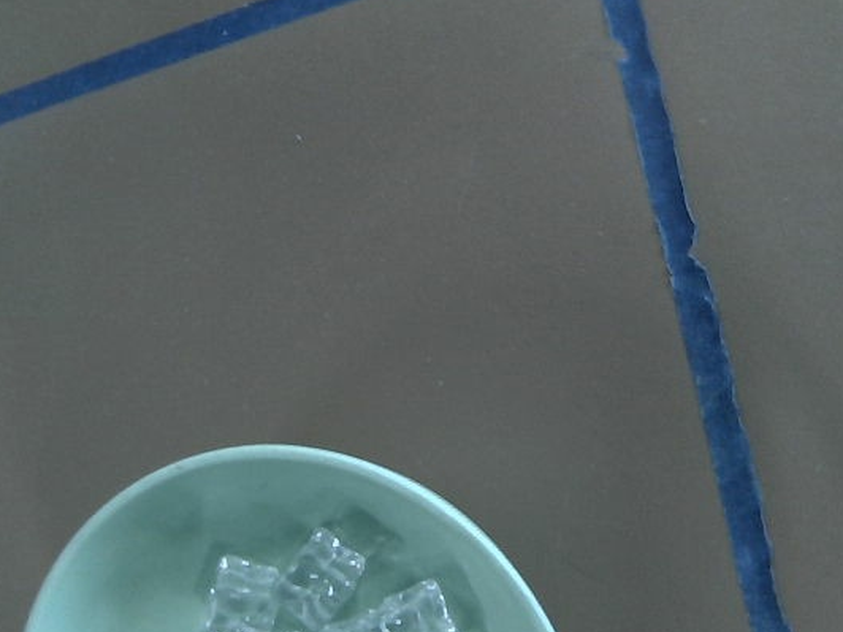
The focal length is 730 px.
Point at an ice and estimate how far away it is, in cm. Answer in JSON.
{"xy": [319, 583], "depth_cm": 20.8}
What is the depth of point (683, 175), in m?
0.198
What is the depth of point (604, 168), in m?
0.202
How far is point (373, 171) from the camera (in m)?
0.217
